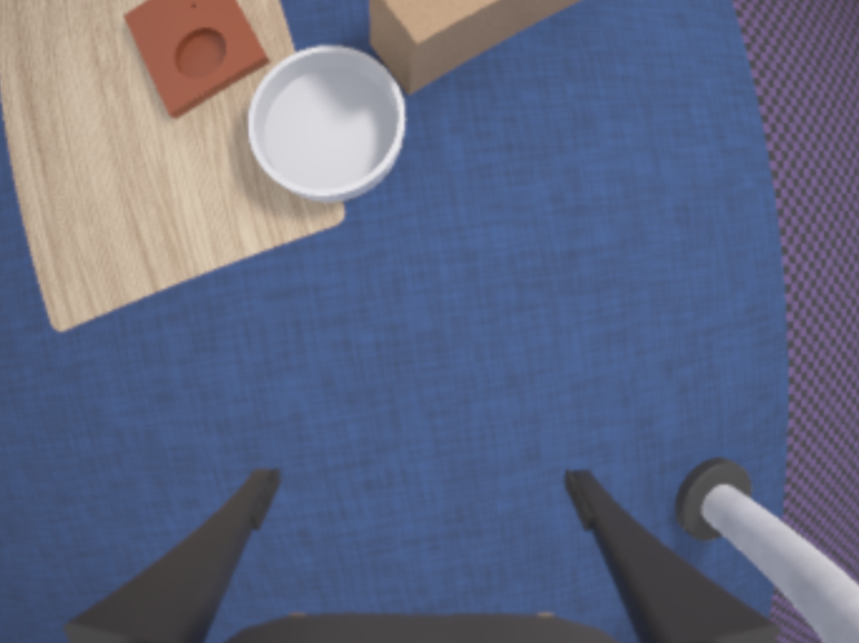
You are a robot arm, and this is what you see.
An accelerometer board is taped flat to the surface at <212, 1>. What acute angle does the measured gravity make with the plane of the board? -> Around 90 degrees
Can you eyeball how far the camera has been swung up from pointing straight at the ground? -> Around 8 degrees
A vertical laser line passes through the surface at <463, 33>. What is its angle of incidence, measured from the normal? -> Around 90 degrees
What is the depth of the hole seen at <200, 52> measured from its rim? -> Around 1.5 cm
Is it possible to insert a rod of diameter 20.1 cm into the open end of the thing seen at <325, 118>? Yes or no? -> No
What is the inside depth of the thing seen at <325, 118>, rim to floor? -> Around 3.9 cm
